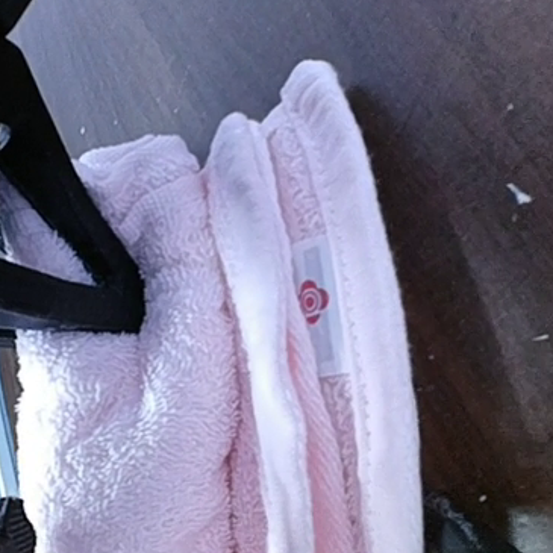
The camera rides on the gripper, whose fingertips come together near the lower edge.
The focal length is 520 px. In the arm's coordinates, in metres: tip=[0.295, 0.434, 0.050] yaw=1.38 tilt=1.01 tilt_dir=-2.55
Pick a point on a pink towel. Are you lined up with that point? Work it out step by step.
Pink towel: at (218, 462)
Where the gripper would land if it went straight down: (223, 529)
Gap right in the image ≈ -0.010 m
Gap up in the image ≈ 0.011 m
Image right, in the arm's axes = (cos(yaw), sin(yaw)) = (cos(1.38), sin(1.38)) = (0.190, 0.982)
Image up, in the arm's axes = (-sin(yaw), cos(yaw)) = (-0.982, 0.190)
Move = gap right * image right + gap up * image up = -0.010 * (0.190, 0.982) + 0.011 * (-0.982, 0.190) = (-0.013, -0.008) m
New position = tip + move = (0.295, 0.434) + (-0.013, -0.008) = (0.282, 0.426) m
Length of the move = sqrt((-0.013)^2 + (-0.008)^2) = 0.015 m
Lined up (within 0.02 m)? 0.015 < 0.02, so yes
